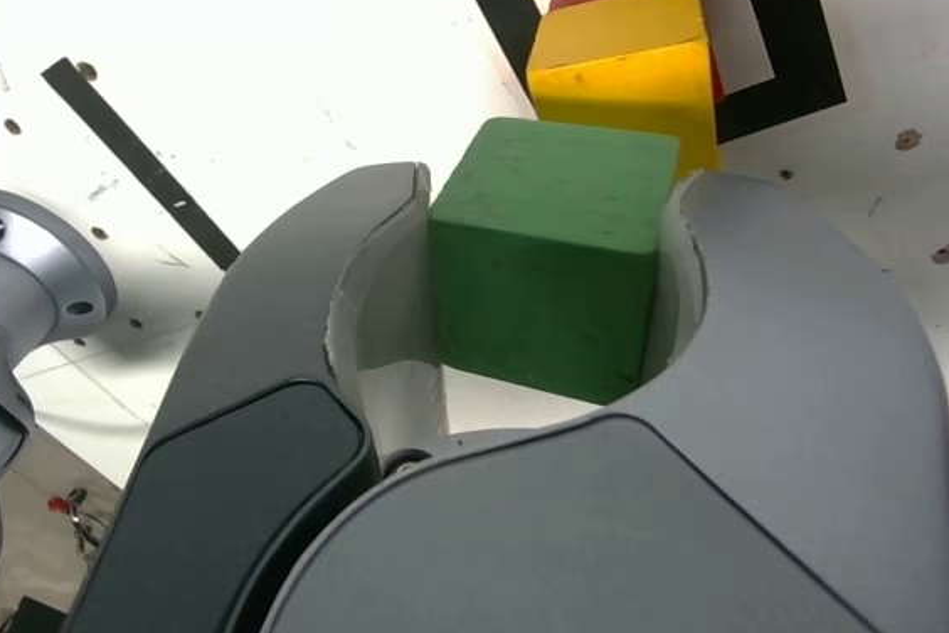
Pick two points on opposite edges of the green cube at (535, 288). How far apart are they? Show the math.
True size ≈ 5.0 cm
Edges: (519, 385), (563, 126)
Size in pixels = √((563 - 519)² + (385 - 126)²) = 263 px
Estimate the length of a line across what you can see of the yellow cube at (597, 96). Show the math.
True size ≈ 4.0 cm
Edges: (536, 110), (711, 73)
Size in pixels = √((711 - 536)² + (110 - 73)²) = 179 px
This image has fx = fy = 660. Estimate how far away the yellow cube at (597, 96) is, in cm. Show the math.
Depth = focal length × true size / size in pixels = 660 × 4.0 / 179 = 14.7 cm
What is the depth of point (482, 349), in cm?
12.0
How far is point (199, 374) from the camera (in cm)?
7.8
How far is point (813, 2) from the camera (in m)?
0.203
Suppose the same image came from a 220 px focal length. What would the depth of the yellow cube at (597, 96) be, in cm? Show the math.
Depth = focal length × true size / size in pixels = 220 × 4.0 / 179 = 4.9 cm
